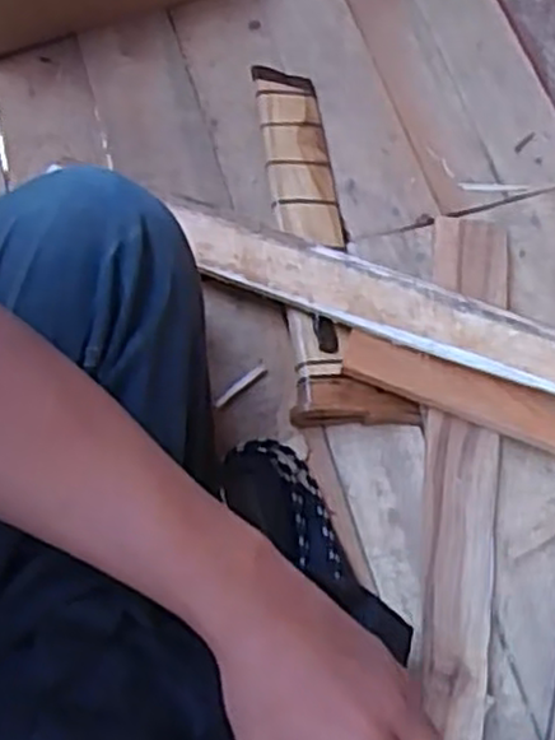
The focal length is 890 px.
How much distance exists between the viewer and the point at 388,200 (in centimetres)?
76.2

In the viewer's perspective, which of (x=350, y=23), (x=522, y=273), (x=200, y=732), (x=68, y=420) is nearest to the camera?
(x=68, y=420)

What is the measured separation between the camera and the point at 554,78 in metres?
0.81

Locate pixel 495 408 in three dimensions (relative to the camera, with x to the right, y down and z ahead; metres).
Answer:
(0.161, 0.027, 0.658)

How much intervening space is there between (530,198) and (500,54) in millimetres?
169

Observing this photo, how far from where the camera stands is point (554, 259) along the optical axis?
749 mm

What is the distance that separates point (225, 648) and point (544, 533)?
316mm

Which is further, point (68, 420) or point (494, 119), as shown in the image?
point (494, 119)

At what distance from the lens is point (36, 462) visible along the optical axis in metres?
0.42

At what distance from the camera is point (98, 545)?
1.398 feet

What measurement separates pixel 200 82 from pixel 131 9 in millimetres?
93

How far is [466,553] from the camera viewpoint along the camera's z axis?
0.63 meters

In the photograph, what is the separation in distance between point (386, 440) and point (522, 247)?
21.3 cm

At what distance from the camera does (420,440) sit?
68.2 centimetres

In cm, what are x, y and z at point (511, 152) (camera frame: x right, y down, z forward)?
(21.2, -19.8, 78.3)

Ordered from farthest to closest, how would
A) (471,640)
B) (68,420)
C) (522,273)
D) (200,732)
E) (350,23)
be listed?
(350,23)
(522,273)
(471,640)
(200,732)
(68,420)

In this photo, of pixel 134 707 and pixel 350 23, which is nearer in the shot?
pixel 134 707

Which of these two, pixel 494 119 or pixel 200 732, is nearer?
pixel 200 732

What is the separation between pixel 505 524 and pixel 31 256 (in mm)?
396

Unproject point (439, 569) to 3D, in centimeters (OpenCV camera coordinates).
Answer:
(11.3, 13.7, 63.0)

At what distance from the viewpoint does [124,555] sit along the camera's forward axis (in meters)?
0.43

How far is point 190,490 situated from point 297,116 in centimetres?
44.6

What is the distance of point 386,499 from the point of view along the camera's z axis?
2.200 ft
